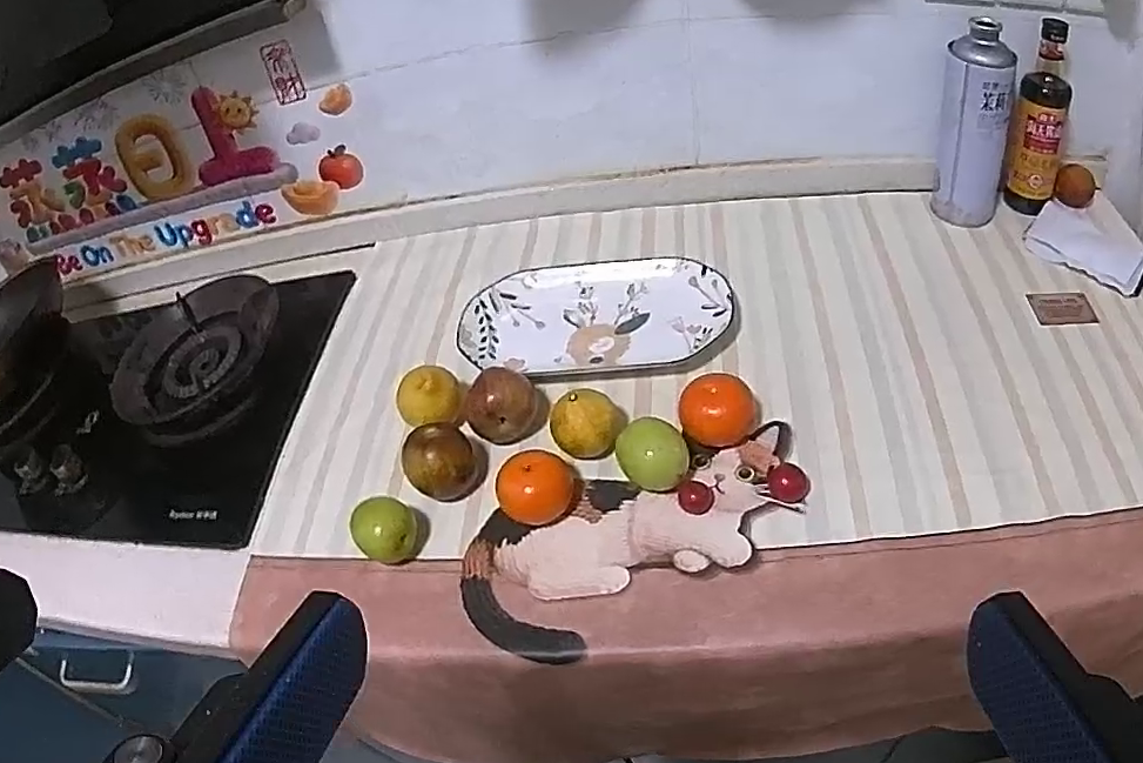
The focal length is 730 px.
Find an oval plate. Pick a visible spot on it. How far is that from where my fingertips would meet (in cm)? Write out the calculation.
Where the fingertips would meet: pixel (671, 591), depth ≈ 12.9 cm
Oval plate: pixel (614, 315), depth ≈ 74.5 cm
Ahead = object depth - fingertip depth = 74.5 - 12.9 = 61.6 cm
Right of the fingertips ≈ -5.3 cm
Down from the fingertips ≈ -11.4 cm
Distance = √(ahead² + right² + down²) = √(61.6² + (-5.3)² + (-11.4)²) = 62.9 cm
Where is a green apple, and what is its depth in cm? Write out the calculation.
Pixel: (654, 453)
Edge pixels: (618, 437), (686, 471)
Apparent span = √((686 - 618)² + (471 - 437)²) = 76 px
Physical span ≈ 6.1 cm
Depth = focal length × physical span / apparent span = 730 × 6.1 / 76 = 58.6 cm
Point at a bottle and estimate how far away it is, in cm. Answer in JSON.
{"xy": [980, 71], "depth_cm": 66.1}
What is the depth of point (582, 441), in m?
0.606
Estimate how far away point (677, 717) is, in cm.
56.8
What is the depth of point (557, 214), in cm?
89.2
